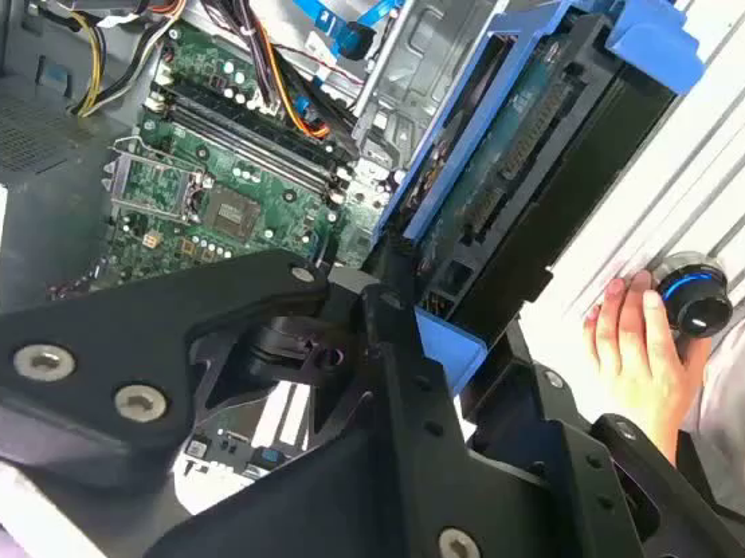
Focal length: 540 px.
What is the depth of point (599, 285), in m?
0.498
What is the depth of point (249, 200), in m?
0.441
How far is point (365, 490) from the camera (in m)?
0.075
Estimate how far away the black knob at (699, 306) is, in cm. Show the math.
Physical size ≈ 7.6 cm
Edge pixels: (680, 254), (711, 336)
Size in pixels = √((711 - 680)² + (336 - 254)²) = 88 px
Depth = focal length · physical size / size in pixels = 540 · 7.6 / 88 = 46.6 cm
